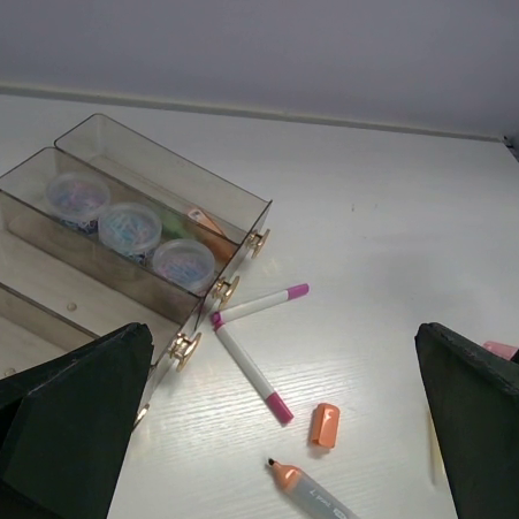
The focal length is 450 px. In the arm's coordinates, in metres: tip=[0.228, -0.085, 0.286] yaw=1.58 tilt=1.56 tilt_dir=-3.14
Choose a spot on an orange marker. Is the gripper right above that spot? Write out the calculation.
Orange marker: at (303, 489)
Spot straight below the gripper: (183, 510)
Offset right in the image ≈ 0.099 m
Offset up in the image ≈ 0.021 m
Image right, in the arm's axes = (cos(yaw), sin(yaw)) = (cos(1.58), sin(1.58)) = (-0.009, 1.000)
Image up, in the arm's axes = (-sin(yaw), cos(yaw)) = (-1.000, -0.009)
Move = offset right × image right + offset up × image up = 0.099 × (-0.009, 1.000) + 0.021 × (-1.000, -0.009) = (-0.022, 0.099) m
New position = tip + move = (0.228, -0.085) + (-0.022, 0.099) = (0.206, 0.014) m
Length of the move = √((-0.022)² + 0.099²) = 0.101 m
Lined up (within 0.02 m)? 0.101 ≥ 0.02, so no
